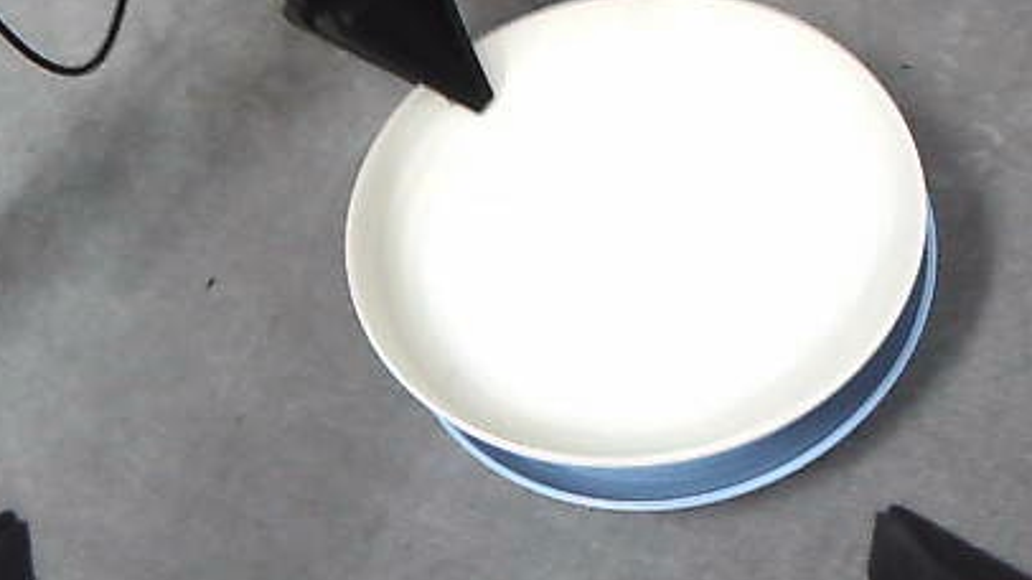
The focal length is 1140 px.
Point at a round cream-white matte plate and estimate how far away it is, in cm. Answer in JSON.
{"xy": [636, 263], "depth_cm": 43.2}
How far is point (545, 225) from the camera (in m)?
0.45
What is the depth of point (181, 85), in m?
0.59
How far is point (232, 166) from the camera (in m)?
0.55
